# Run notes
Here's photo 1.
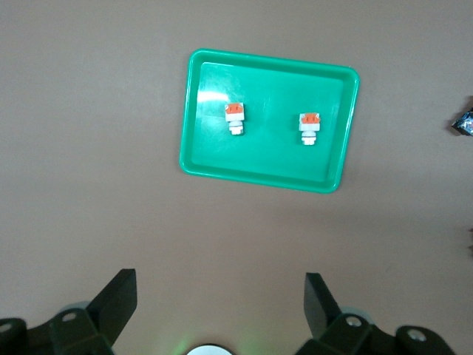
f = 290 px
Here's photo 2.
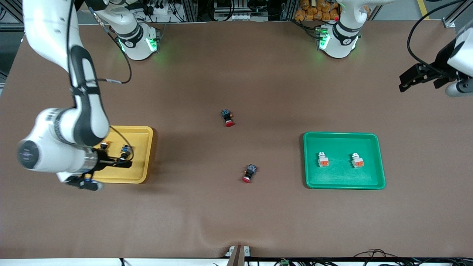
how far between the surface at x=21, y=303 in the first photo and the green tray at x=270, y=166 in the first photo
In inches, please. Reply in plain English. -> The surface at x=21, y=303 in the first photo and the green tray at x=270, y=166 in the first photo sit about 27.9 inches from each other.
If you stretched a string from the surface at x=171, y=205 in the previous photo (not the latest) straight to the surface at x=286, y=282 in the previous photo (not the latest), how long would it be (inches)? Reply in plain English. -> The surface at x=286, y=282 in the previous photo (not the latest) lies at a distance from the surface at x=171, y=205 in the previous photo (not the latest) of about 12.7 inches.
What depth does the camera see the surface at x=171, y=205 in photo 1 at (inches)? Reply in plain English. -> The surface at x=171, y=205 in photo 1 has a depth from the camera of 25.4 inches.
